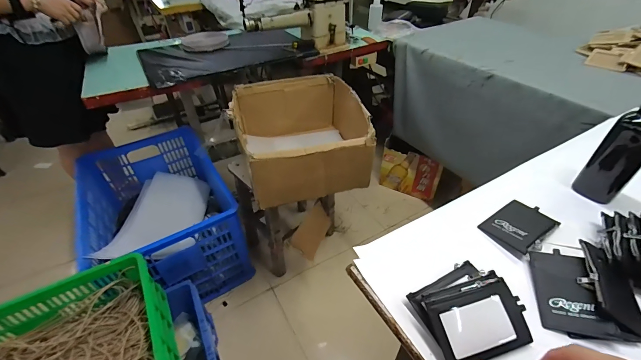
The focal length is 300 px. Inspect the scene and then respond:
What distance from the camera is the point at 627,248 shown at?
401mm

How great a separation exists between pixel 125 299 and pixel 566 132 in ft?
4.446

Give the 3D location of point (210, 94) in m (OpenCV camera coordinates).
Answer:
(-0.905, -0.706, 2.458)

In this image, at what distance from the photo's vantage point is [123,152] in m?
1.387

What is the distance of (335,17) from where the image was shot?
48.35 inches

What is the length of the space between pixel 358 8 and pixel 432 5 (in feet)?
2.305

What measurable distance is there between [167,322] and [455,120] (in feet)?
3.983

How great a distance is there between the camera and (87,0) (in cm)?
114.3

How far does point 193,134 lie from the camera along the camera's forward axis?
4.919 ft

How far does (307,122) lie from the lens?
4.285 feet

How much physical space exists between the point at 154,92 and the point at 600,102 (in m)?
1.350

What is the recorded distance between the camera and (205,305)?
115.8 centimetres

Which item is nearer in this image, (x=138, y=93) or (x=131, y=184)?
(x=138, y=93)

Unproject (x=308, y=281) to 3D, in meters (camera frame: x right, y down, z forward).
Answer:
(-0.050, 0.443, 1.296)

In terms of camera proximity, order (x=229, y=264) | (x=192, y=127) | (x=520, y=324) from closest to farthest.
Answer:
(x=520, y=324) < (x=229, y=264) < (x=192, y=127)

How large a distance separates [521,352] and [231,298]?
1095 mm

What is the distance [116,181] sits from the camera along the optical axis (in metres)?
1.481

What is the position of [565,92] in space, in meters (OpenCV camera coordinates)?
(0.712, -0.255, 0.866)

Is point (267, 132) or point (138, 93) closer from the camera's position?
point (138, 93)

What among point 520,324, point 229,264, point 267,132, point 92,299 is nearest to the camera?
point 520,324

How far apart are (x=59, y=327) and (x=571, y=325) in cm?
110.2

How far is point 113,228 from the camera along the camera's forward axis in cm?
124.3

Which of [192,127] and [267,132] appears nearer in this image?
[267,132]
